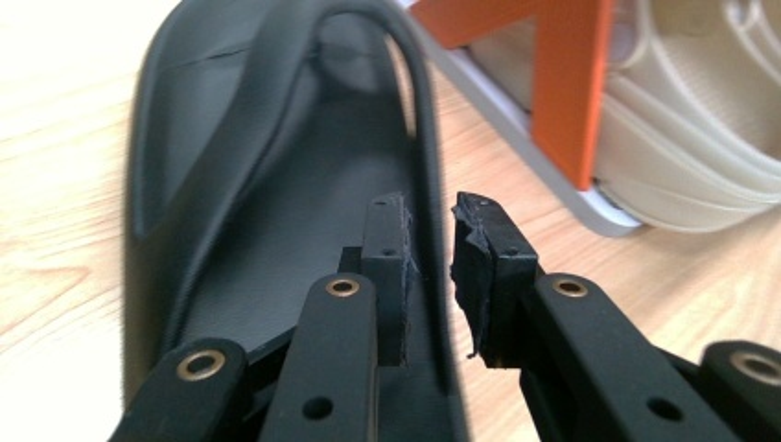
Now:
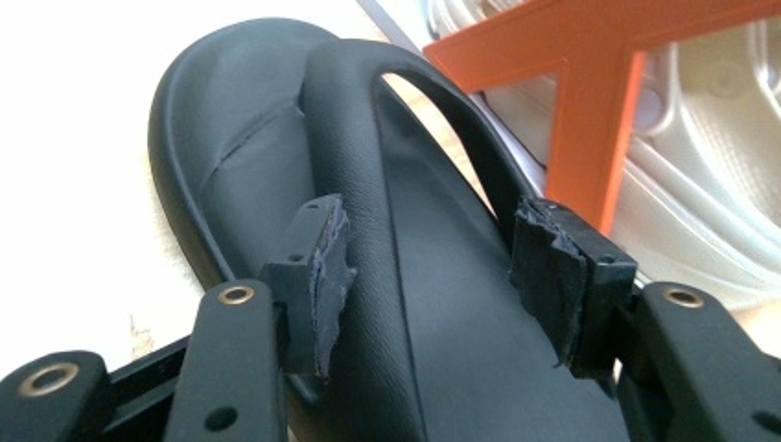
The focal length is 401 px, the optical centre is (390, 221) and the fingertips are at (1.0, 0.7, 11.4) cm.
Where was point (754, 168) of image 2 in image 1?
[729, 101]
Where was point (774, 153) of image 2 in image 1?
[747, 85]
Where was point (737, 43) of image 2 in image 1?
out of view
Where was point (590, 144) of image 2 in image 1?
[568, 81]
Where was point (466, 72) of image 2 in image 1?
[452, 27]
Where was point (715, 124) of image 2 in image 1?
[692, 62]
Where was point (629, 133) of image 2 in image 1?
[603, 68]
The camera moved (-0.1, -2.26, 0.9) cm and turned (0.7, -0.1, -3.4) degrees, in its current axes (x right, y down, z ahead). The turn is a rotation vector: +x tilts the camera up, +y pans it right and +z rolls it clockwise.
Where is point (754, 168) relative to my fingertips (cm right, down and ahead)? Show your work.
Same point in image 1: (729, 101)
Lens distortion: small
Without the rotation = (729, 101) rotated by (-0.7, 0.1, 3.4) degrees = (735, 126)
Disparity in y = 126 - 168 = -42 px
Pixels from centre = 126 - 221 = -95 px
Depth = (focal length · move down - pixels from centre · move ahead) / disparity = (401 · (-2.26) - (-95) · 0.9) / (-42) = (-906.26 - (-85.5)) / (-42) = -820.76 / (-42) = 19.5 cm
Right of the camera ≈ 17.9 cm
Down from the camera ≈ -2.6 cm
From the fingertips = (right, down, depth) - fingertips = (17.9, -2.6, 19.5) - (1.0, 0.7, 11.4) = (16.9, -3.3, 8.1) cm
Between the fingers? no
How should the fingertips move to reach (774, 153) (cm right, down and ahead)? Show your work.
Same point in image 1: (747, 85)
Lens distortion: small
Without the rotation = (747, 85) rotated by (-0.7, 0.1, 3.4) degrees = (754, 112)
Disparity in y = 112 - 153 = -41 px
Pixels from centre = 112 - 221 = -109 px
Depth = (focal length · move down - pixels from centre · move ahead) / disparity = (401 · (-2.26) - (-109) · 0.9) / (-41) = (-906.26 - (-98.1)) / (-41) = -808.16 / (-41) = 19.7 cm
Right of the camera = (x - centre x) · depth / focal length = (774 - 390) · 19.7 / 401 = 18.9 cm
Down from the camera = (y - centre y) · depth / focal length = (153 - 221) · 19.7 / 401 = -3.3 cm
From the fingertips = (right, down, depth) - fingertips = (18.9, -3.3, 19.7) - (1.0, 0.7, 11.4) = (17.9, -4.0, 8.3) cm
Between the fingers? no
